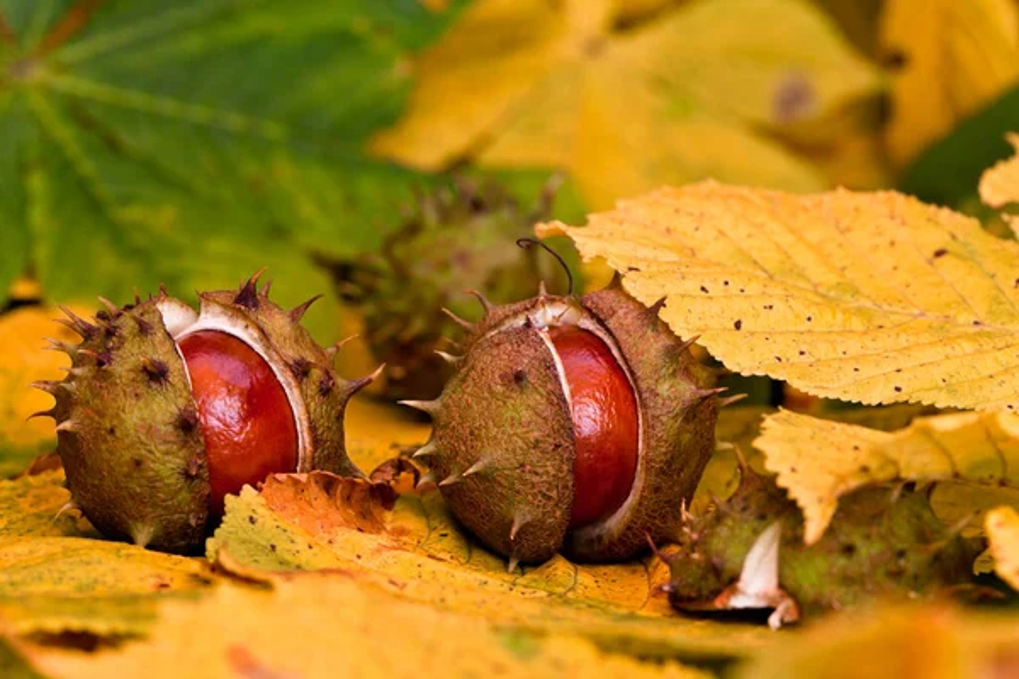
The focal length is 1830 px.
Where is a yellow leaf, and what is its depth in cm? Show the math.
Location: (457, 566)
Opposite edges: (228, 510), (763, 642)
Apparent size = √((763 − 228)² + (642 − 510)²) = 551 px
Actual size ≈ 8.8 cm
Distance from the camera = focal length × actual size ÷ apparent size = 1830 × 8.8 ÷ 551 = 29.2 cm
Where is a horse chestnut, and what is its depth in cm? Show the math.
Location: (192, 411)
Opposite edges: (60, 455), (372, 377)
Apparent size = √((372 − 60)² + (455 − 377)²) = 322 px
Actual size ≈ 5.3 cm
Distance from the camera = focal length × actual size ÷ apparent size = 1830 × 5.3 ÷ 322 = 30.1 cm
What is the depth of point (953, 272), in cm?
32.8
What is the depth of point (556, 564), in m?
0.310
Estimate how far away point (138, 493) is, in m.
0.297
